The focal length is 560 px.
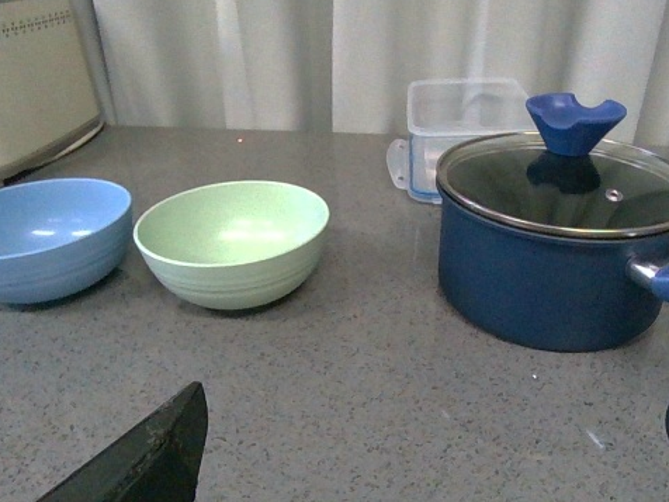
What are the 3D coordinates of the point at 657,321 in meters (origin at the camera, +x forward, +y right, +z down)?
(0.360, 0.219, 0.048)

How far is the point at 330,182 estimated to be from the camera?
0.603 m

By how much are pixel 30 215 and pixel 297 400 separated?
0.953 ft

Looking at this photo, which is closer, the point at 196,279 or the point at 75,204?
the point at 196,279

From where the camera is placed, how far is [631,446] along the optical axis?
0.888ft

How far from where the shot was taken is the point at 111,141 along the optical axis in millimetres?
756

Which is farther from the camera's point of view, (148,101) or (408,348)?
(148,101)

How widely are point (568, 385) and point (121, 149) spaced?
2.008 ft

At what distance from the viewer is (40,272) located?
0.374m

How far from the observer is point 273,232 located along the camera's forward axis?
453mm

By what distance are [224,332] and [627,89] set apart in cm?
57.6

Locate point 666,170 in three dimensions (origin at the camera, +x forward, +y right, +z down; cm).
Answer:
(35.6, 22.1, -5.4)

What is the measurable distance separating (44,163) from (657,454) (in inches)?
26.86

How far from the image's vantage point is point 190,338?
1.219 feet

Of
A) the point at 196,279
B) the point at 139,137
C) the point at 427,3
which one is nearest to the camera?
the point at 196,279

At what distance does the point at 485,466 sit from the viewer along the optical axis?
0.873ft

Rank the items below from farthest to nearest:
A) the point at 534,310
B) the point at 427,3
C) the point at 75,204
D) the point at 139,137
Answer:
the point at 139,137, the point at 427,3, the point at 75,204, the point at 534,310

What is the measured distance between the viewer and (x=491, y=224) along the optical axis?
0.316 metres

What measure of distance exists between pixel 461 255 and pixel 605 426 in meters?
0.131

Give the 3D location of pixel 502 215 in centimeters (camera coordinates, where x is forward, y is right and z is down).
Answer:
(31.2, 9.5, -2.0)

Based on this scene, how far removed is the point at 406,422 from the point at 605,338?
138 millimetres

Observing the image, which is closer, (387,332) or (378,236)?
(387,332)

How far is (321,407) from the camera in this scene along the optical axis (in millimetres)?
309
